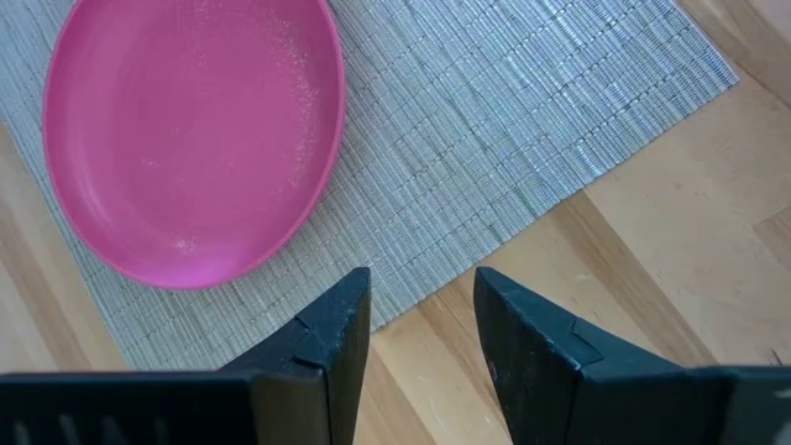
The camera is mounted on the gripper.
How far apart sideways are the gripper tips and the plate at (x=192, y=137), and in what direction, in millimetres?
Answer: 130 mm to the left
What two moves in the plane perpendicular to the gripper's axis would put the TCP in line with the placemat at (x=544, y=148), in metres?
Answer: 0.06 m to the right / 0.02 m up
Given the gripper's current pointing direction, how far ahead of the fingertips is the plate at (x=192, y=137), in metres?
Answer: around 0.14 m
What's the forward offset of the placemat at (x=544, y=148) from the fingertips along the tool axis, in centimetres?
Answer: around 9 cm
